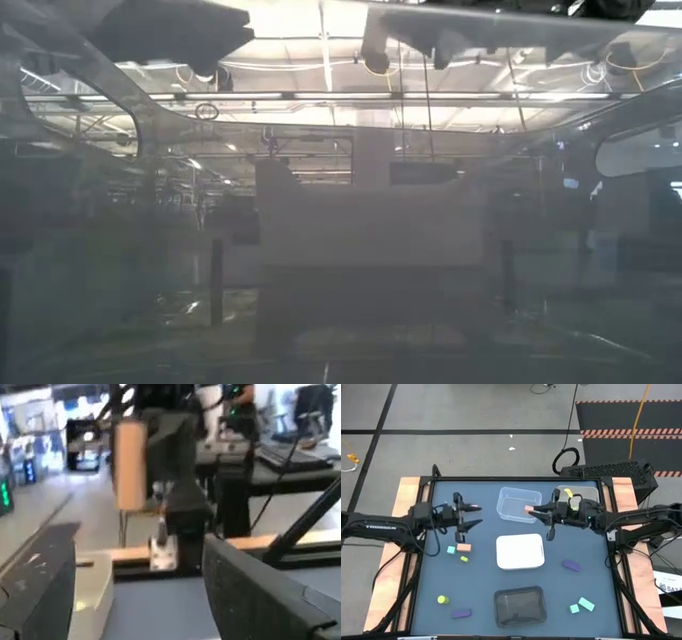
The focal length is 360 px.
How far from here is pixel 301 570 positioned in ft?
2.260

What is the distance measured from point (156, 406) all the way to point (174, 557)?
41.9 cm

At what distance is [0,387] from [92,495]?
189.3 cm

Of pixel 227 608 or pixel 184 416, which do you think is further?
pixel 184 416

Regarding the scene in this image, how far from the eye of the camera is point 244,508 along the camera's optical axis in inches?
45.58

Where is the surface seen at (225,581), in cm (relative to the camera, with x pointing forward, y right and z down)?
(9.4, 1.3, 1.7)

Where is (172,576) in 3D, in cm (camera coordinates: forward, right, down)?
(70.0, 0.0, 12.2)

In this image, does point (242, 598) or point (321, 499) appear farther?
point (321, 499)

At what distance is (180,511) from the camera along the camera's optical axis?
66.8 centimetres

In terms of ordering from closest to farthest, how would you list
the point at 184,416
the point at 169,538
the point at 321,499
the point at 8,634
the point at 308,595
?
the point at 8,634 → the point at 308,595 → the point at 184,416 → the point at 321,499 → the point at 169,538

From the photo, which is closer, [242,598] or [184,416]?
[242,598]

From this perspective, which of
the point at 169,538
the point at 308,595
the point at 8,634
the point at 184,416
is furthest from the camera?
the point at 169,538

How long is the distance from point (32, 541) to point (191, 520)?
304.1 cm

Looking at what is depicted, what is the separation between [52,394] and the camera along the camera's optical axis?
4.607 metres

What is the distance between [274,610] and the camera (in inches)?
2.87

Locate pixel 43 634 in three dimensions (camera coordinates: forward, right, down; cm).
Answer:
(7.0, -2.6, 2.5)

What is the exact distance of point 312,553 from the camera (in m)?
0.719

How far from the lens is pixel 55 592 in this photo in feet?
0.256

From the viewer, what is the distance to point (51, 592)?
0.243 feet

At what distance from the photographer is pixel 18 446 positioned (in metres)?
4.610

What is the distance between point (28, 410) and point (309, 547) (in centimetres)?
462.8

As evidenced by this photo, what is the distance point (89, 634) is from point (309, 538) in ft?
1.649
